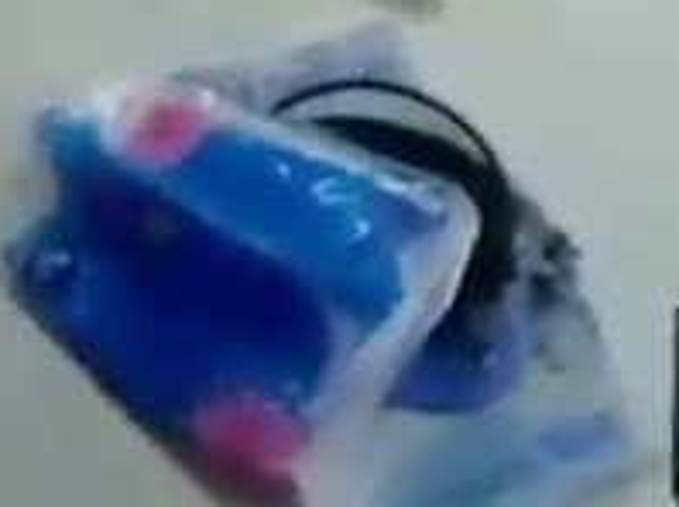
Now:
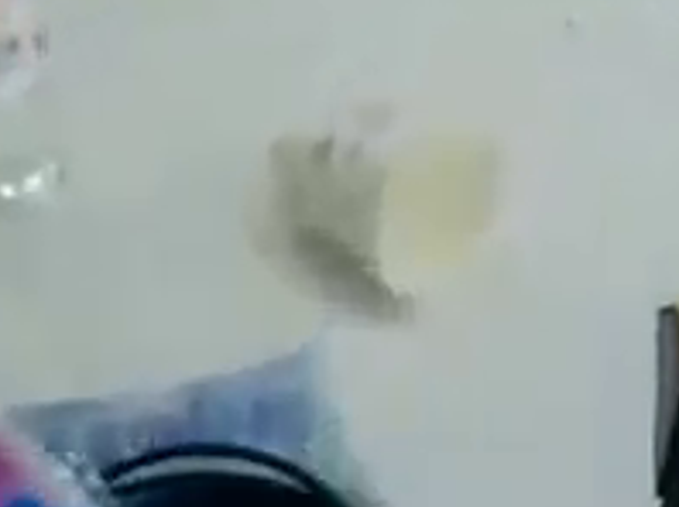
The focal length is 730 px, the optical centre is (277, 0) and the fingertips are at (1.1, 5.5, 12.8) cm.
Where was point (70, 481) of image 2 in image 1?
[250, 114]
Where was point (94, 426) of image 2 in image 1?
[236, 83]
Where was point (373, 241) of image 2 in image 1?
out of view
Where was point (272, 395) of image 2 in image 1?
[371, 55]
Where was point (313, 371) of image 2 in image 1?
[396, 38]
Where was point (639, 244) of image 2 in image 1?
out of view
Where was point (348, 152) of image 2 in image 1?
out of view
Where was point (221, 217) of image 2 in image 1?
out of view
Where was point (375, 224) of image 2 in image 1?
out of view
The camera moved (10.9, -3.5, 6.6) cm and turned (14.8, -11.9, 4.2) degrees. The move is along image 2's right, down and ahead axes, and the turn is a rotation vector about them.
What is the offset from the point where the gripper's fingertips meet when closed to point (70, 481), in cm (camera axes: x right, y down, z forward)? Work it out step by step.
In image 1: (250, 114)
Lens distortion: too large to triangulate
Depth by eye: about 17.2 cm
Right of the camera: about -6.0 cm
Down from the camera: about 14.0 cm
Offset = (right, down, depth) - fingertips = (-6.0, 14.0, 17.2) - (1.1, 5.5, 12.8) = (-7.1, 8.5, 4.4) cm
Between the fingers? no
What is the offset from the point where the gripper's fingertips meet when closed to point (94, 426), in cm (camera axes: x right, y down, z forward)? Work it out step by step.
In image 1: (236, 83)
Lens distortion: too large to triangulate
Depth by eye: about 20.9 cm
Right of the camera: about -6.2 cm
Down from the camera: about 14.3 cm
Offset = (right, down, depth) - fingertips = (-6.2, 14.3, 20.9) - (1.1, 5.5, 12.8) = (-7.3, 8.8, 8.1) cm
Between the fingers? no
